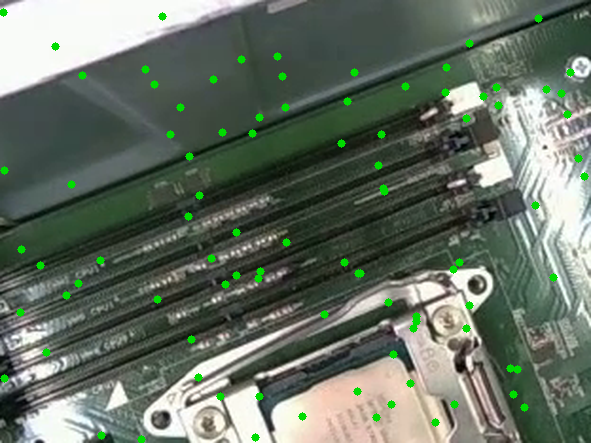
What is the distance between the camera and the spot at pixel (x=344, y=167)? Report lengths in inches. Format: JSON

{"result_in": 8.2}

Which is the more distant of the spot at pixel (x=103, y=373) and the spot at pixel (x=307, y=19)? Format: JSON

{"result": "spot at pixel (x=103, y=373)"}

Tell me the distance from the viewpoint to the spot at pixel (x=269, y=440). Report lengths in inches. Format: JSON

{"result_in": 8.0}

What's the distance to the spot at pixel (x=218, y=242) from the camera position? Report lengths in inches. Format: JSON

{"result_in": 8.2}

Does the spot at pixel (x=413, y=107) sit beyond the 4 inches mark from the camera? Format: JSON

{"result": true}

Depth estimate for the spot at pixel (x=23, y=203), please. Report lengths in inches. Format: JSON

{"result_in": 7.6}

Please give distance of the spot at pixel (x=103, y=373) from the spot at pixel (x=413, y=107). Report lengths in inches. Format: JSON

{"result_in": 4.4}

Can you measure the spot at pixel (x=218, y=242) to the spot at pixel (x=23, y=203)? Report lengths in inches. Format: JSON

{"result_in": 1.9}

